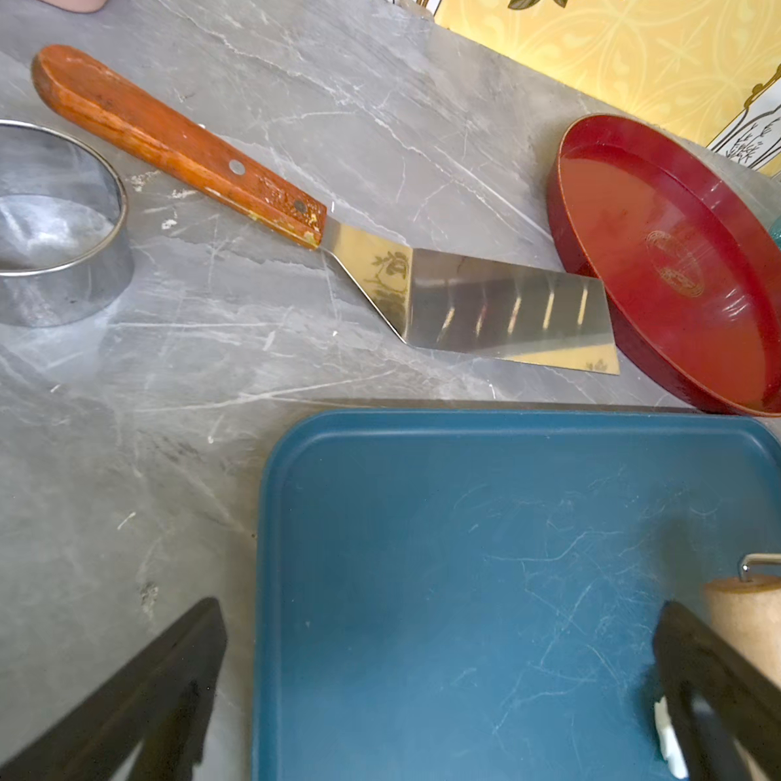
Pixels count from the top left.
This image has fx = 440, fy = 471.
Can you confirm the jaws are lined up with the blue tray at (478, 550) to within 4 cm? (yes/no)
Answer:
no
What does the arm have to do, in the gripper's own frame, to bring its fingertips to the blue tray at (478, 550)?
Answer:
right: 2.3 cm; down: 8.0 cm; forward: 9.3 cm
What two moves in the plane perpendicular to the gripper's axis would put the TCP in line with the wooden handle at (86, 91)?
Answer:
left: 13.1 cm; up: 10.3 cm
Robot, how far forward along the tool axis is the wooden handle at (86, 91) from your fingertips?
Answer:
around 13.1 cm
